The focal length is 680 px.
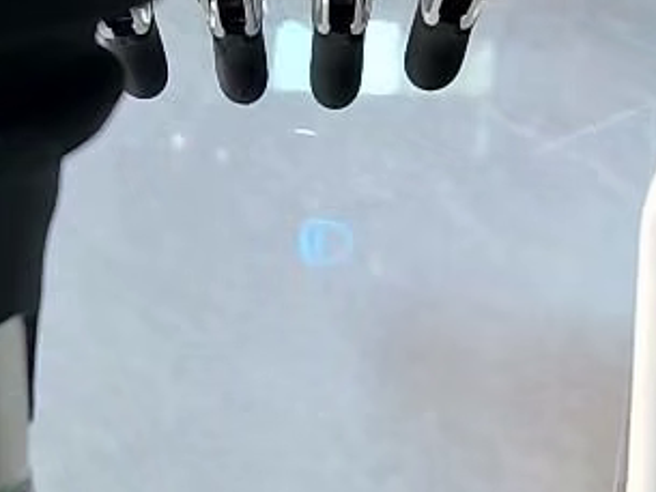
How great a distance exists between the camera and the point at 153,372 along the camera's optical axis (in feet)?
2.02

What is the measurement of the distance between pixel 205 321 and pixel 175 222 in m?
0.10

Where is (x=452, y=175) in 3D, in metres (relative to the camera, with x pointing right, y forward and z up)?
(0.105, 0.584, 0.060)

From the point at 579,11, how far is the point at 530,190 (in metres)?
0.15

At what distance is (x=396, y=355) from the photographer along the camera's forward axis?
0.59m

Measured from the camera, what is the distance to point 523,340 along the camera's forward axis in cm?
57.9

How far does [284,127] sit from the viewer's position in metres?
0.60

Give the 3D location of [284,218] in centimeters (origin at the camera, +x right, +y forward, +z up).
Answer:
(-3.9, 60.0, 2.5)

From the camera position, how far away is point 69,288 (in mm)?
623

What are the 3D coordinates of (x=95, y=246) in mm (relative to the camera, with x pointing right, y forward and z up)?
(-218, 620, 0)

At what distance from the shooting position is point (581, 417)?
576 mm

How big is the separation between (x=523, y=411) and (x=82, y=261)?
418mm

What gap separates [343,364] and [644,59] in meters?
0.35

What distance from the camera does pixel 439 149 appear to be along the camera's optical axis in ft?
1.92

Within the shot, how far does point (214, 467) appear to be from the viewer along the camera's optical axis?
60.9cm

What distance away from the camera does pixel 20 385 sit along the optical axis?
0.07 metres

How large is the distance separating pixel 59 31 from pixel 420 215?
0.54 m

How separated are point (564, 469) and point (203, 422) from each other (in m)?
0.32
